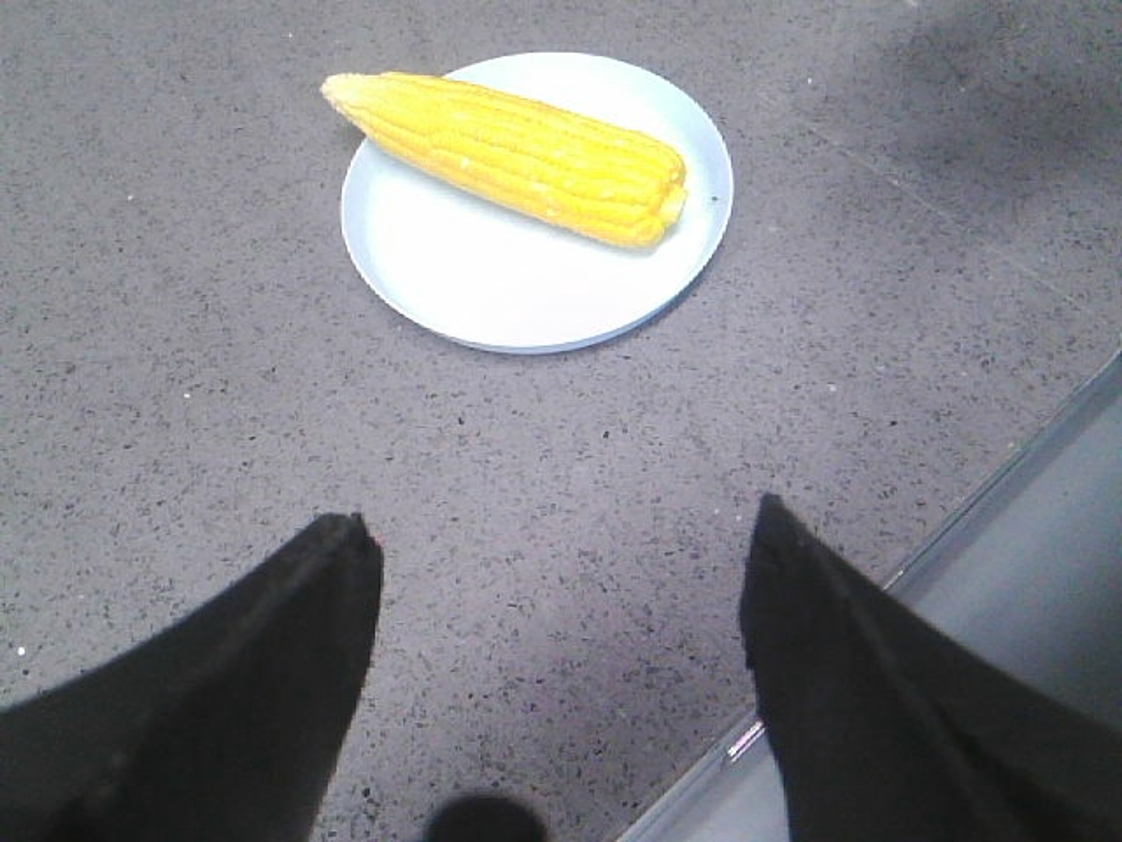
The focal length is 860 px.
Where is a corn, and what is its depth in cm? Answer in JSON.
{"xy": [512, 156], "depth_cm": 37.8}
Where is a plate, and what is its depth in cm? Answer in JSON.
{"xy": [511, 290], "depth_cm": 39.0}
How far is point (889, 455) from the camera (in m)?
0.34
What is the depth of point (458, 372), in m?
0.37
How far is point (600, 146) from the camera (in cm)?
37.3
